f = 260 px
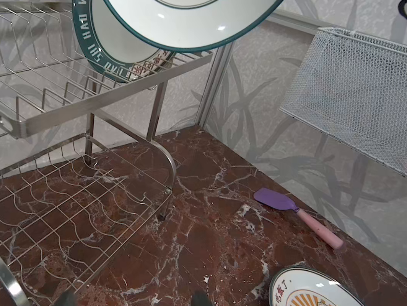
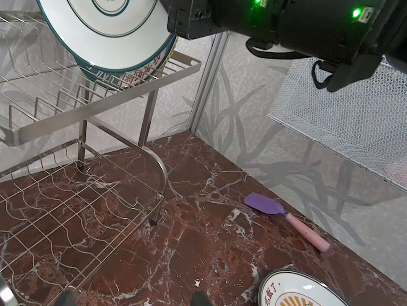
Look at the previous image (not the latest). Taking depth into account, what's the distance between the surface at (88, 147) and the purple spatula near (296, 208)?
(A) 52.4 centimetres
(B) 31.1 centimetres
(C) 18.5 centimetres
A

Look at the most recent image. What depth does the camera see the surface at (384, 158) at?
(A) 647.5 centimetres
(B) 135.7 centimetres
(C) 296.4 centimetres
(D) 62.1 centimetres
D

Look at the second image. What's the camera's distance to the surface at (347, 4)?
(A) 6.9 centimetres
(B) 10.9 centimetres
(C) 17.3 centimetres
C

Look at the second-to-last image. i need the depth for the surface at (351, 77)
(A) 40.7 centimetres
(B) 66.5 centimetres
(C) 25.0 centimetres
B

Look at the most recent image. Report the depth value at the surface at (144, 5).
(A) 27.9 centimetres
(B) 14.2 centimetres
A

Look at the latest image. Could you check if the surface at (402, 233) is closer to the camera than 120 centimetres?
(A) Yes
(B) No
A

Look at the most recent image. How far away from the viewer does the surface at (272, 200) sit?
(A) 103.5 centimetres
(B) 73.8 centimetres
B

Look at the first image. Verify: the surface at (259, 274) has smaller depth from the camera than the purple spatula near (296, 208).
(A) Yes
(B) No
A

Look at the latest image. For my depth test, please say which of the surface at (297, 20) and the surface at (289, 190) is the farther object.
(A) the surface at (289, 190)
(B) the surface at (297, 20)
A

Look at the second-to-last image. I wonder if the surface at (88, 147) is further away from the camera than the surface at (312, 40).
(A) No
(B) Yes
A

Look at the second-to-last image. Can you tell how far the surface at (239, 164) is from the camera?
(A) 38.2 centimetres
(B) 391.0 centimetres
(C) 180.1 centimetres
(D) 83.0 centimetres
D

